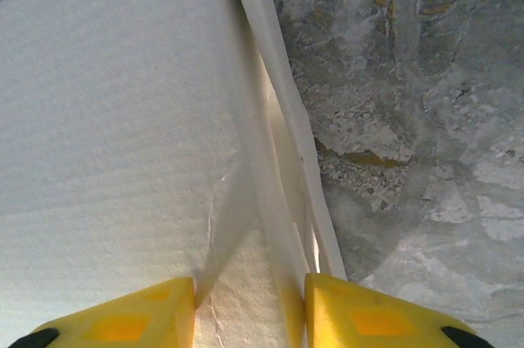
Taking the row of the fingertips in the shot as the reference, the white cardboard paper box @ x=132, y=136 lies above it.
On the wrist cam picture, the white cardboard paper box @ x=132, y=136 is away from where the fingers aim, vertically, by 30 millimetres up.
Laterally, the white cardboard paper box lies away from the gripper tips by 41 millimetres to the left.
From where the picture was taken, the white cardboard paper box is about 119 millimetres away.
